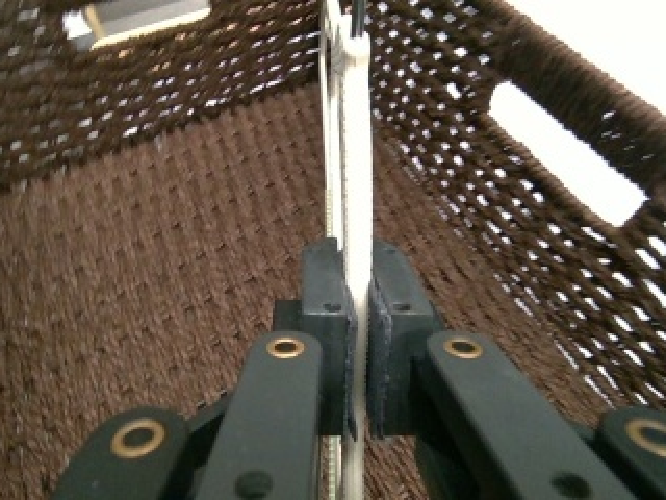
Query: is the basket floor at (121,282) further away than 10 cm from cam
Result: yes
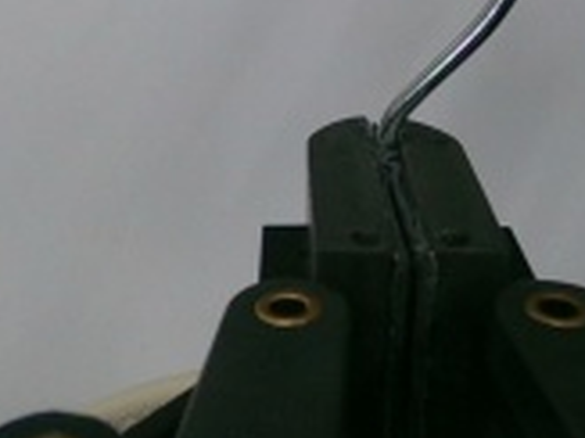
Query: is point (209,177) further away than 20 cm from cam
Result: yes
